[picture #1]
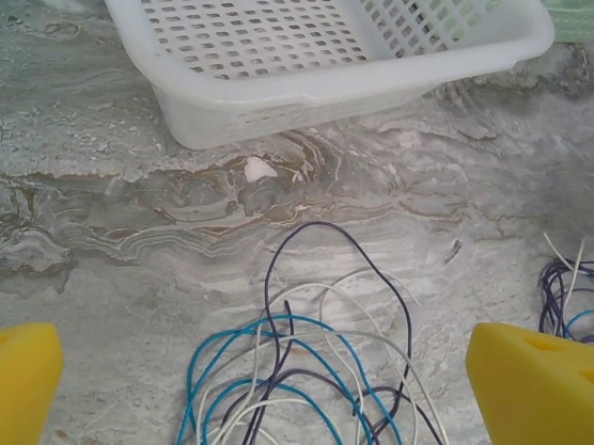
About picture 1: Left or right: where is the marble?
Left
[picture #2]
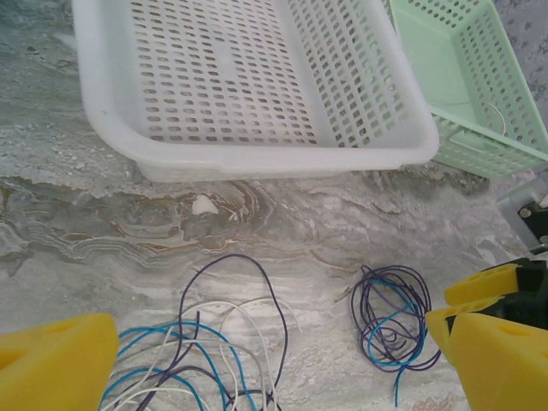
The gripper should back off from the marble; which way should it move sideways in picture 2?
Right
